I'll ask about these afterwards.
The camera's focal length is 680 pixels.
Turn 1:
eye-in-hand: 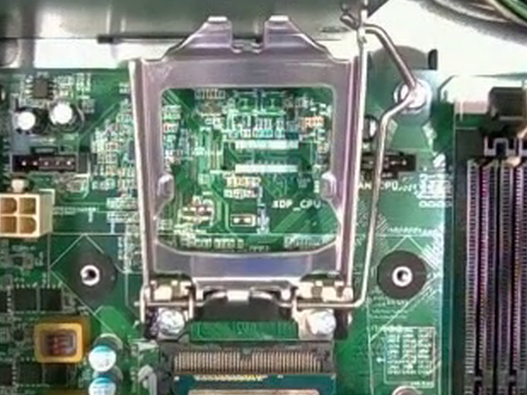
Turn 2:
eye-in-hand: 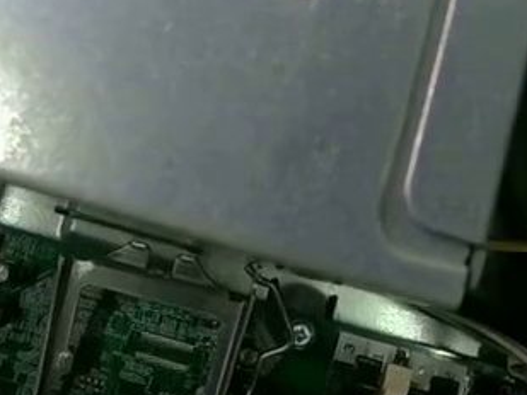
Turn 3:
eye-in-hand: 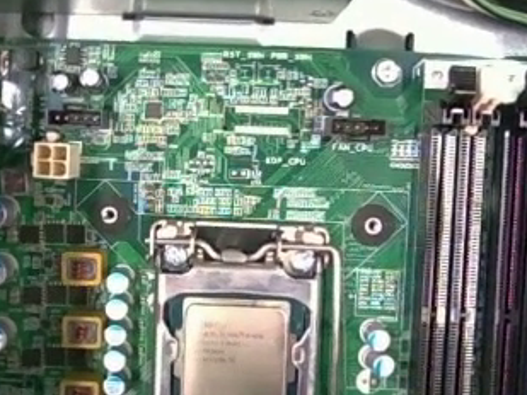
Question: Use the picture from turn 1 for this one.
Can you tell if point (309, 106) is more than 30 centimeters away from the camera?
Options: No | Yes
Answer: No

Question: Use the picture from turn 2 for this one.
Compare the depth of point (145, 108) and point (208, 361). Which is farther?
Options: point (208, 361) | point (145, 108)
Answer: point (208, 361)

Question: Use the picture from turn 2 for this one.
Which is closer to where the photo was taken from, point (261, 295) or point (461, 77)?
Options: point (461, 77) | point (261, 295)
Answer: point (461, 77)

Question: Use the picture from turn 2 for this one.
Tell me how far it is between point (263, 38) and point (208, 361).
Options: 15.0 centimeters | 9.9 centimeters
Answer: 15.0 centimeters

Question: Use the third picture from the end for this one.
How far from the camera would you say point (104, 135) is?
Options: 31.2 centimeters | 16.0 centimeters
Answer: 16.0 centimeters

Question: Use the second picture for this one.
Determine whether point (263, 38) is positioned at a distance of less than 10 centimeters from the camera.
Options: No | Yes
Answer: Yes

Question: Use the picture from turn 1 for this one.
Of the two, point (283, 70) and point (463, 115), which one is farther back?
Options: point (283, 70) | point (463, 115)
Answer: point (463, 115)

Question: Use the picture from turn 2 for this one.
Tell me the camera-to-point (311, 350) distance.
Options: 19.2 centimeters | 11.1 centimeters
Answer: 19.2 centimeters

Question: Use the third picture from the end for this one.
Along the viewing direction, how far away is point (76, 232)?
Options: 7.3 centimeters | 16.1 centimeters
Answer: 16.1 centimeters

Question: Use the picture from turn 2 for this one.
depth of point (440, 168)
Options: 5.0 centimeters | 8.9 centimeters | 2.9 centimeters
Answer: 5.0 centimeters

